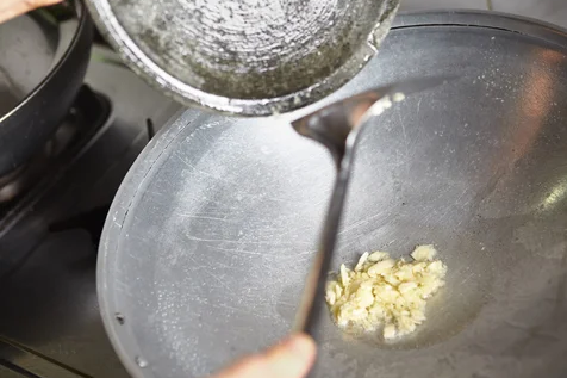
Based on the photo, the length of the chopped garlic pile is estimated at 0.08 m.
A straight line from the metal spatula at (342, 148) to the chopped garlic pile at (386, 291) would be 0.10 m long.
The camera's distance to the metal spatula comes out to 0.80 m.
